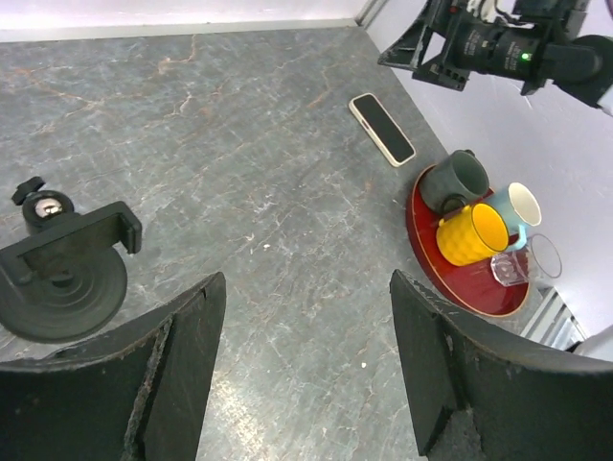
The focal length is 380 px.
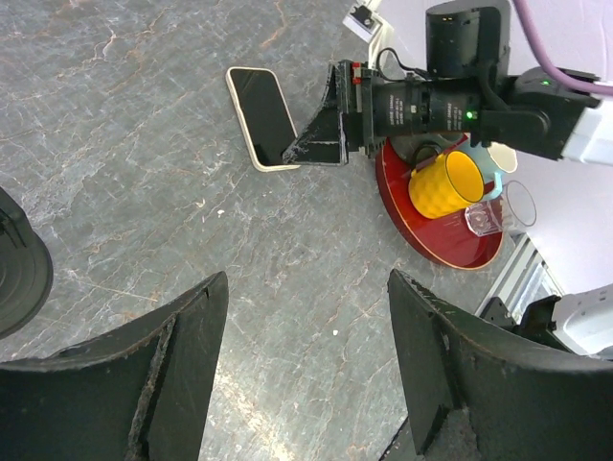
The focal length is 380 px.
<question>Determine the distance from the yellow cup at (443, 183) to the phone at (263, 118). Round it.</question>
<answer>11 inches</answer>
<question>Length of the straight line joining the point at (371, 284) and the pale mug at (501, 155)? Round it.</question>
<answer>12 inches</answer>
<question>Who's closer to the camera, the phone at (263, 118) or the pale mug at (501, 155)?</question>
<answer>the phone</answer>
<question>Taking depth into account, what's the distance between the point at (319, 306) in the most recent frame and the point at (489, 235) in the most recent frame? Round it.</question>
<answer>15 inches</answer>
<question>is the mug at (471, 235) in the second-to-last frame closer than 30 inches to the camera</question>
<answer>yes</answer>
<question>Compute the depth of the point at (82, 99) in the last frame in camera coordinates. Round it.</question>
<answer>16 inches</answer>
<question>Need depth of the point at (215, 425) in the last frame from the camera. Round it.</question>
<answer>14 inches</answer>
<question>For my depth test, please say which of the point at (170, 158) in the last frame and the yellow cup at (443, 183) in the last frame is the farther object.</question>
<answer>the yellow cup at (443, 183) in the last frame</answer>
